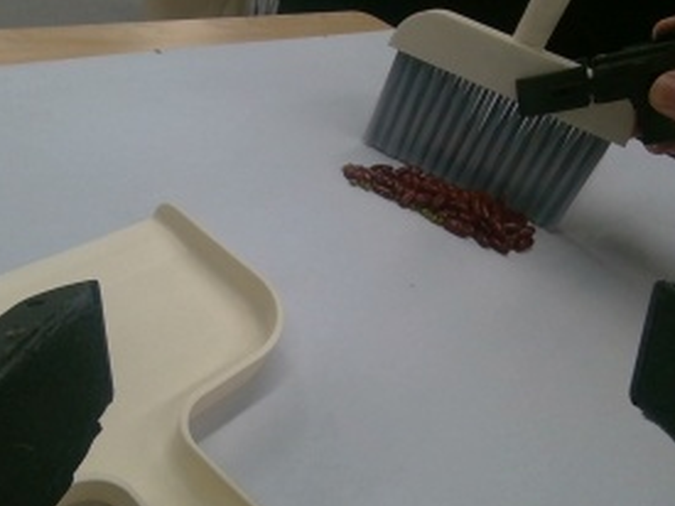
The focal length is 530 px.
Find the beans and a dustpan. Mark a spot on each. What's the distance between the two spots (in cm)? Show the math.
Beans: at (445, 207), depth ≈ 34.4 cm
Dustpan: at (163, 364), depth ≈ 20.8 cm
Difference across the image ≈ 16.5 cm
Depth difference = 34.4 - 20.8 = 13.6 cm
Distance = √(difference across the image² + depth difference²) = √(16.5² + 13.6²) = 21.4 cm
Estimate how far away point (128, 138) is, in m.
0.319
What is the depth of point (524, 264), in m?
0.329
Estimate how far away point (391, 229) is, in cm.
32.1
